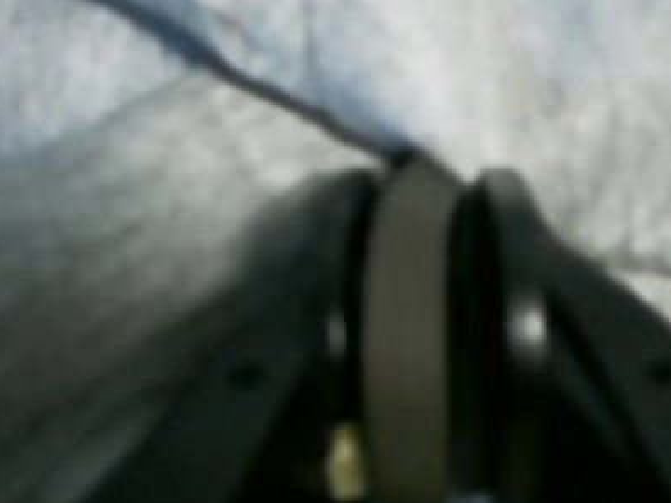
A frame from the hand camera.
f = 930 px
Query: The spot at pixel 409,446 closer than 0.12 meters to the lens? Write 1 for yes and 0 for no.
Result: 1
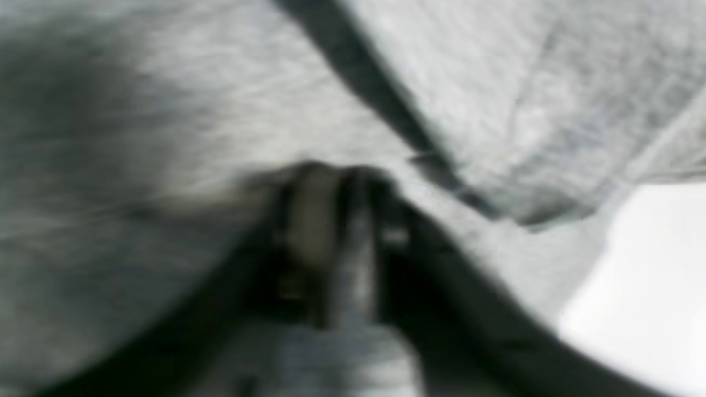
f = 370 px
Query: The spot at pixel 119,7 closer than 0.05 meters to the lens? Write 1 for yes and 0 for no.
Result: 0
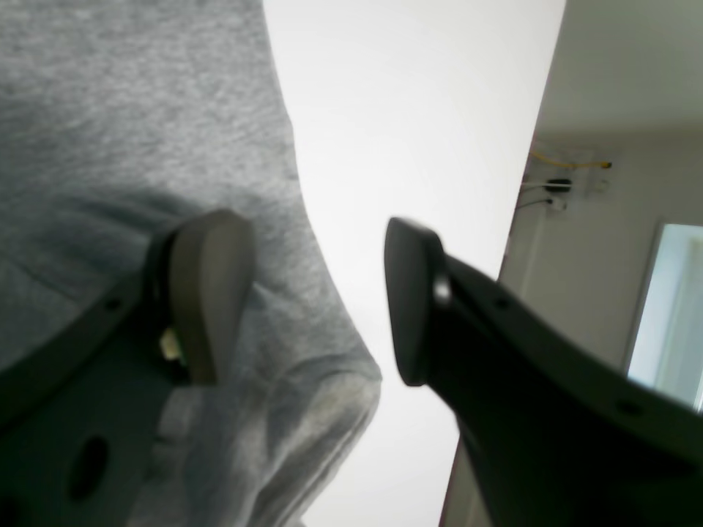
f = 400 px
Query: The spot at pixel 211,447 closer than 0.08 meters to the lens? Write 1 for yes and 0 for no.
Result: 0
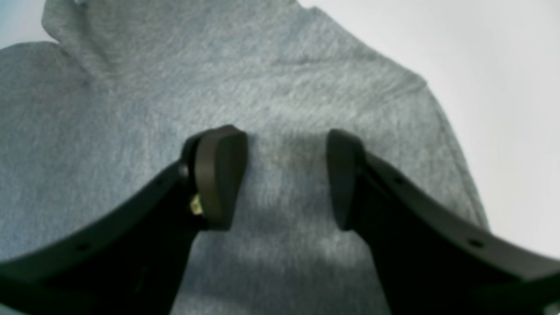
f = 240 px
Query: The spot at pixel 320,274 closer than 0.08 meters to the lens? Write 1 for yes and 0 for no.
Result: 0
